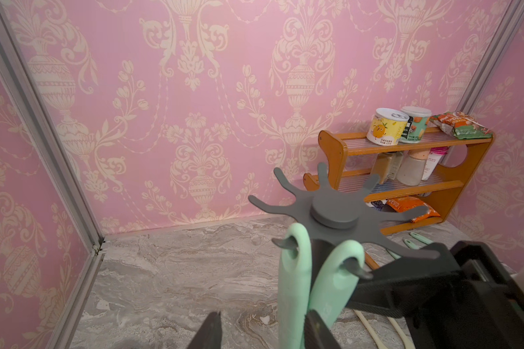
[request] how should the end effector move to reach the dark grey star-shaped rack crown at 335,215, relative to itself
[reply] right 3.9 centimeters; up 2.3 centimeters; forward 4.2 centimeters
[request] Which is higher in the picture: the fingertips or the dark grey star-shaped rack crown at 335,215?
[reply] the dark grey star-shaped rack crown at 335,215
